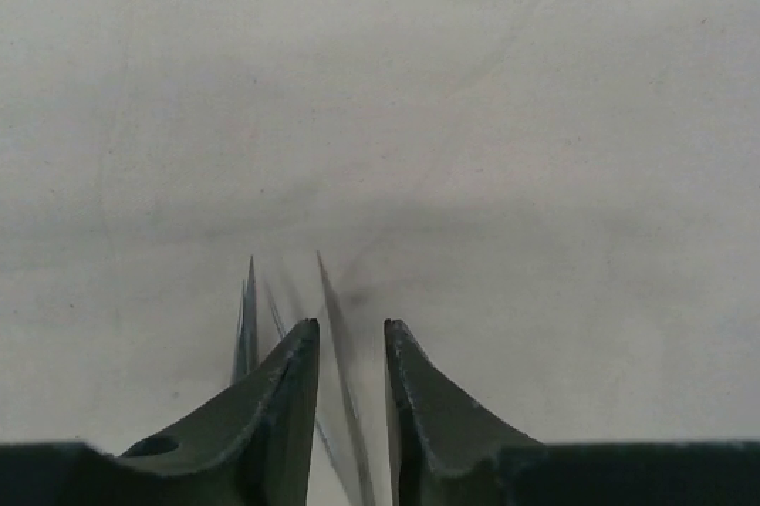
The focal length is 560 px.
The axial distance from the jaws to the tweezers at (x=331, y=319) is 15 mm.
Lining my fingers up with the tweezers at (x=331, y=319) takes a sideways move of 8 mm to the left.
